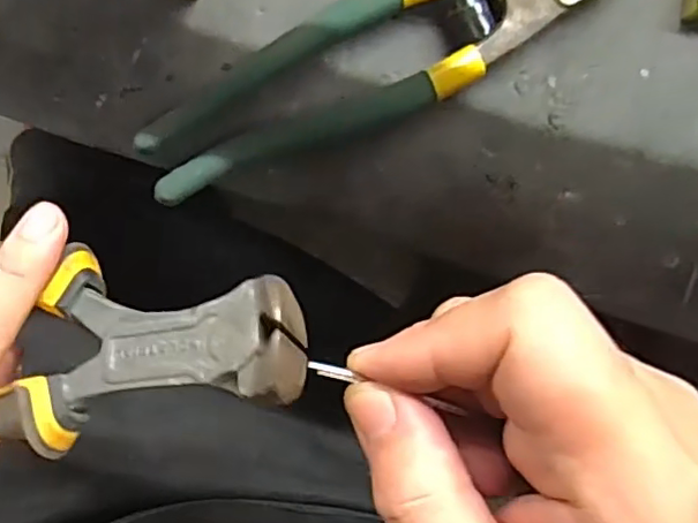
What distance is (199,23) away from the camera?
0.276 meters

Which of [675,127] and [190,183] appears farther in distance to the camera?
[675,127]

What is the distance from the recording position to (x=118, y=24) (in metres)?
0.273

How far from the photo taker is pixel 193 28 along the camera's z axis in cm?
27.6

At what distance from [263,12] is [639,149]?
0.508 feet

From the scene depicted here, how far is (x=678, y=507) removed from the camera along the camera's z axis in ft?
0.518

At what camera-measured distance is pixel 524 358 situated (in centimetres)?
16.1

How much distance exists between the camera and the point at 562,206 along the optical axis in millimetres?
289

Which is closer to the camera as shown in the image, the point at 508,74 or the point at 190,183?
the point at 190,183

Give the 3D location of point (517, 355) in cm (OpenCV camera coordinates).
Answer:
(3.6, 2.1, 16.1)

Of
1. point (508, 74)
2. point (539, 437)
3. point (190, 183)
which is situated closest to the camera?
point (539, 437)

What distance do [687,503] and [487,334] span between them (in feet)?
0.174

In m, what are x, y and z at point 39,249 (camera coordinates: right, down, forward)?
(-0.105, -0.004, 0.219)

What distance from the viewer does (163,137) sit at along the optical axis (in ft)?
0.861

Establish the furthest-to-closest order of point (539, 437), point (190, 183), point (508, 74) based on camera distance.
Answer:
point (508, 74)
point (190, 183)
point (539, 437)

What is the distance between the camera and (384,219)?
28.5 centimetres

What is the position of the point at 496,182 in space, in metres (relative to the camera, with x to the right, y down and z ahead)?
(0.054, -0.030, 0.286)

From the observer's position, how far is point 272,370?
199mm

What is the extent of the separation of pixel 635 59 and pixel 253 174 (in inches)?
5.93

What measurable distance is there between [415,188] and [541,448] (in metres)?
0.139

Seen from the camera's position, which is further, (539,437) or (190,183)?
(190,183)

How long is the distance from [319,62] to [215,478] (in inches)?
8.85

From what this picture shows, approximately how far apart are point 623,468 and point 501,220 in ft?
0.470
